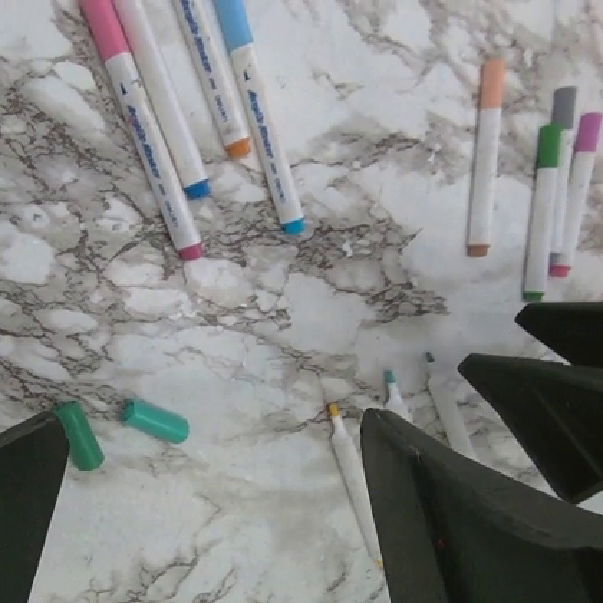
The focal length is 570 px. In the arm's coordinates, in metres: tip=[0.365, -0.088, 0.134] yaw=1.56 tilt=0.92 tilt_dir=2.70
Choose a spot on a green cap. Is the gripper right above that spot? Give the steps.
Green cap: pixel (82, 441)
Going straight down, the gripper lands at: (92, 378)
Error right in the picture ≈ -0.007 m
Error up in the picture ≈ -0.026 m
Picture right, in the arm's axes = (cos(yaw), sin(yaw)) = (cos(1.56), sin(1.56)) = (0.011, 1.000)
Picture up, in the arm's axes = (-sin(yaw), cos(yaw)) = (-1.000, 0.011)
Move = error right × picture right + error up × picture up = -0.007 × (0.011, 1.000) + (-0.026) × (-1.000, 0.011) = (0.026, -0.007) m
Target = tip + move = (0.365, -0.088) + (0.026, -0.007) = (0.391, -0.095) m
Distance to move = √(0.026² + (-0.007)²) = 0.027 m
Lined up (within 0.02 m)? 0.027 ≥ 0.02, so no
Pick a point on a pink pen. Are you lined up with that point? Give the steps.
Pink pen: pixel (111, 42)
Going straight down, the gripper lands at: (92, 378)
Error right in the picture ≈ 0.007 m
Error up in the picture ≈ 0.144 m
Picture right, in the arm's axes = (cos(yaw), sin(yaw)) = (cos(1.56), sin(1.56)) = (0.011, 1.000)
Picture up, in the arm's axes = (-sin(yaw), cos(yaw)) = (-1.000, 0.011)
Move = error right × picture right + error up × picture up = 0.007 × (0.011, 1.000) + 0.144 × (-1.000, 0.011) = (-0.144, 0.009) m
Target = tip + move = (0.365, -0.088) + (-0.144, 0.009) = (0.221, -0.079) m
Distance to move = √((-0.144)² + 0.009²) = 0.144 m
Lined up (within 0.02 m)? 0.144 ≥ 0.02, so no
